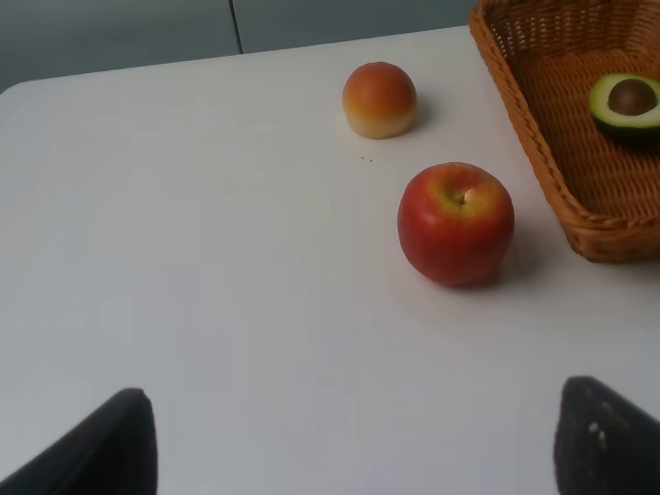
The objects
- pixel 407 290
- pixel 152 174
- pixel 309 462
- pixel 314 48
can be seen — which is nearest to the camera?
pixel 309 462

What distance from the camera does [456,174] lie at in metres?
0.438

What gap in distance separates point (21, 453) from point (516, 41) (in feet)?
1.757

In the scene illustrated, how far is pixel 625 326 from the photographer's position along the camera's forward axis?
1.417ft

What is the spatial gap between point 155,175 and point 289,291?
182 mm

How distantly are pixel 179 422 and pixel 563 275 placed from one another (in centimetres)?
28.9

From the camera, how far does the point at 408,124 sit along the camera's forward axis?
1.871ft

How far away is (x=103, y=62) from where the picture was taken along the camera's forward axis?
775 millimetres

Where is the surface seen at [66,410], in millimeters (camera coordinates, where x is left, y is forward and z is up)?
(175, 421, -111)

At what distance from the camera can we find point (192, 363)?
0.436 m

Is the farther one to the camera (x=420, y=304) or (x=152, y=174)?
(x=152, y=174)

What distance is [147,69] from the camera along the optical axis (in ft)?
2.185

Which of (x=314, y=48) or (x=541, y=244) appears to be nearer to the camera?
(x=541, y=244)

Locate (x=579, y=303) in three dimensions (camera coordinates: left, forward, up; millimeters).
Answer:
(-176, 446, -42)

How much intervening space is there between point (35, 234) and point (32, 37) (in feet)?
1.120

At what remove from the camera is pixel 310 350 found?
437 millimetres

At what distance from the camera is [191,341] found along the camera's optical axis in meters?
0.448

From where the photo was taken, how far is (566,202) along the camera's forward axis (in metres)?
0.418

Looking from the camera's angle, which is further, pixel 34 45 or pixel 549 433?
pixel 34 45

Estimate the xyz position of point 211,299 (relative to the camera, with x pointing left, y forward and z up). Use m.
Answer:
(0.088, 0.470, -0.042)

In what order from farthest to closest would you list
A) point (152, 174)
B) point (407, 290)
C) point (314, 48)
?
point (314, 48)
point (152, 174)
point (407, 290)

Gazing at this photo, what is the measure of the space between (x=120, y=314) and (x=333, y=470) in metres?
0.199

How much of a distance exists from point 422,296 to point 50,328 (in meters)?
0.274
